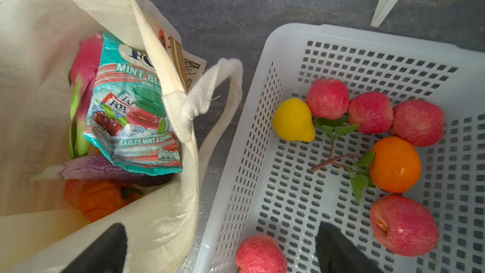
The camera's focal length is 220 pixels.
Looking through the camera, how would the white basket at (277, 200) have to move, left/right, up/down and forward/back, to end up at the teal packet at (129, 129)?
Left 17.8 centimeters, up 10.3 centimeters and back 8.5 centimeters

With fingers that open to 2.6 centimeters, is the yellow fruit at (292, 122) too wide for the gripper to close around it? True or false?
True

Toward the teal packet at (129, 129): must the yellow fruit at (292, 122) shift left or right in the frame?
Left

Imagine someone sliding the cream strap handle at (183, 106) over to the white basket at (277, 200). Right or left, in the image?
Right

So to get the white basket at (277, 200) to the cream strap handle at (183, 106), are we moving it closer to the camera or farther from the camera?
Closer

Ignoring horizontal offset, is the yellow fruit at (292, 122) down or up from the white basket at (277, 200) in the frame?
Up

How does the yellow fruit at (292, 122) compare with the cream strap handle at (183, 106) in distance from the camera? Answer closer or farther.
Farther

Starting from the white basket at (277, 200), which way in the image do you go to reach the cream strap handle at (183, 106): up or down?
Up

